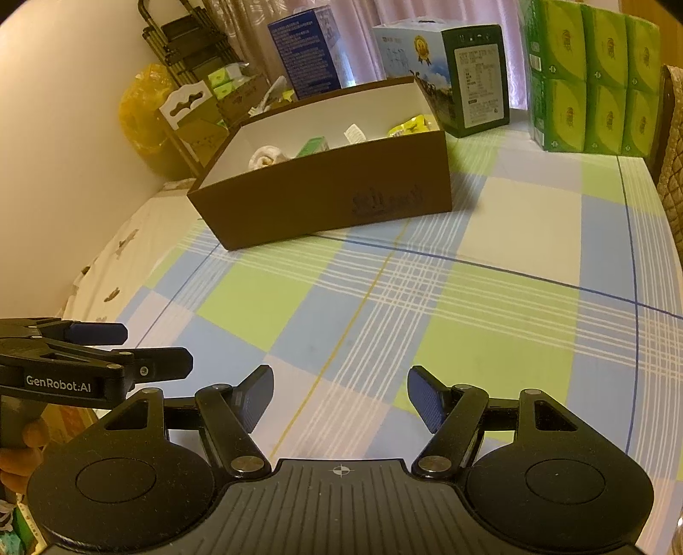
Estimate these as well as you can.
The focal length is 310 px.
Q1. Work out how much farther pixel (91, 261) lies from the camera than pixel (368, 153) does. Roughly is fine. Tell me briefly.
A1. Estimated 1026 mm.

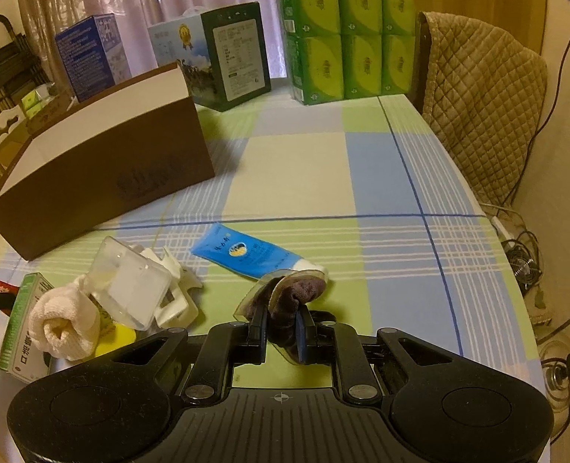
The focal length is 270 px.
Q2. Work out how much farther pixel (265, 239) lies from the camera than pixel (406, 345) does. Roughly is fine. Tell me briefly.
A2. Estimated 187 mm.

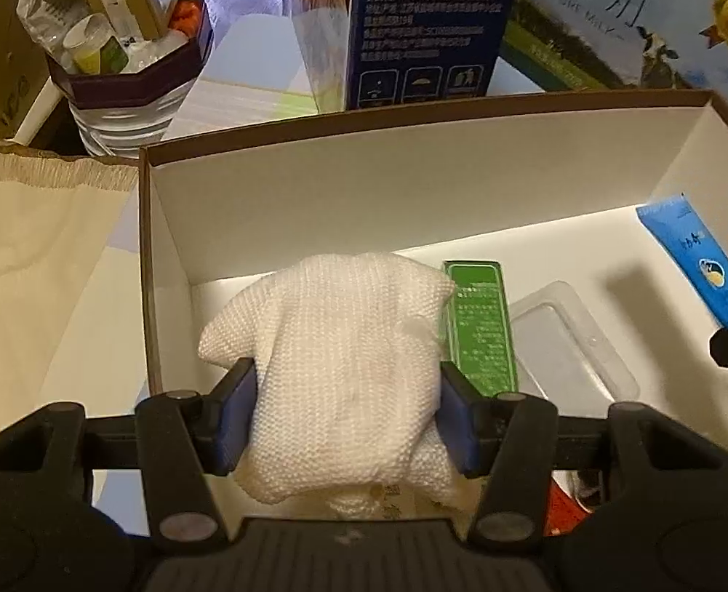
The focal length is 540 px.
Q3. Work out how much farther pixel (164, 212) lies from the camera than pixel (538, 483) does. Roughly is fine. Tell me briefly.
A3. Estimated 159 mm.

